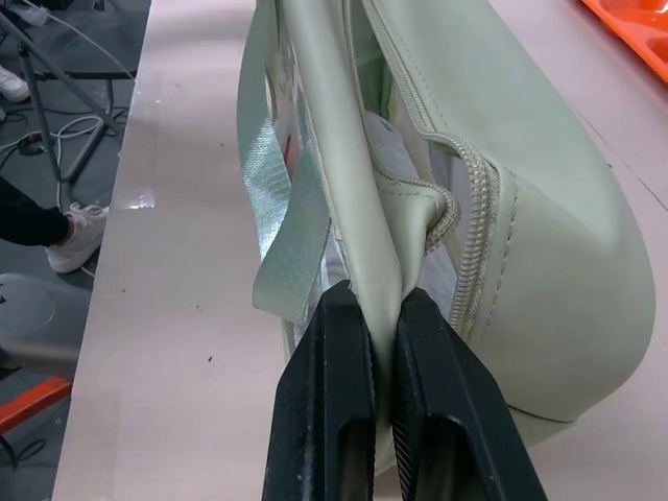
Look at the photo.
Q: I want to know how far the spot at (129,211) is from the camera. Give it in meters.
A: 0.289m.
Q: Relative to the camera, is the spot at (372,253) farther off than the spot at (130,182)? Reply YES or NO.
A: NO.
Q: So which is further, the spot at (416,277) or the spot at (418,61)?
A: The spot at (418,61).
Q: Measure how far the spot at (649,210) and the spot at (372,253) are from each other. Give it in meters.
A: 0.317m.
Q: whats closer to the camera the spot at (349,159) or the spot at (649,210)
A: The spot at (349,159).
